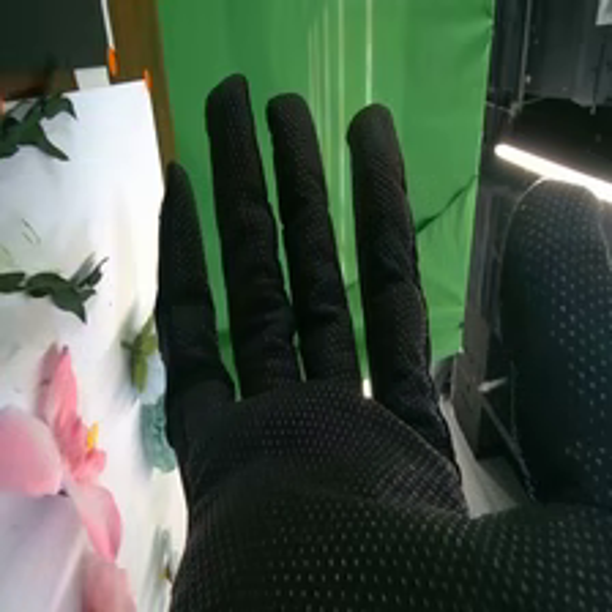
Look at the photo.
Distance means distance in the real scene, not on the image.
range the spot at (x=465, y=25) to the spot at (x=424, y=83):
12.8 cm
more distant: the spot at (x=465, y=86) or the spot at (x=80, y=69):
the spot at (x=465, y=86)
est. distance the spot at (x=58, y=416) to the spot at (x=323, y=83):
76.3 cm
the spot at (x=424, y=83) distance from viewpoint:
81.5 cm
